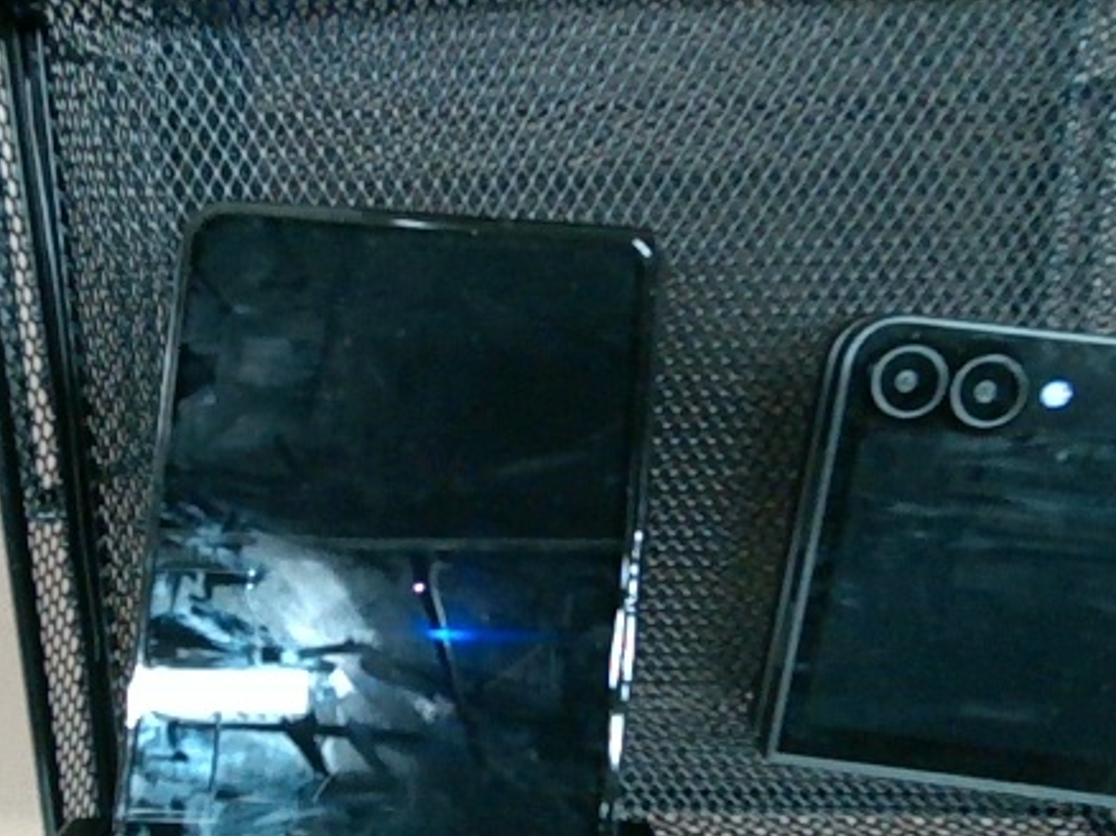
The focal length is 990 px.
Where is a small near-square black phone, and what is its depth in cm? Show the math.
Pixel: (1005, 572)
Endpoints: (979, 787), (1039, 332)
Size in the image = sqrt((1039 - 979)**2 + (787 - 332)**2) = 459 px
Real size ~ 8.3 cm
Distance = focal length * real size / size in the image = 990 * 8.3 / 459 = 17.9 cm
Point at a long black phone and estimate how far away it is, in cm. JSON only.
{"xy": [388, 546], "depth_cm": 14.2}
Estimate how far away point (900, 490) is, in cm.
17.0
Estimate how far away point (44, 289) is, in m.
0.174
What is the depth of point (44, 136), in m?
0.173
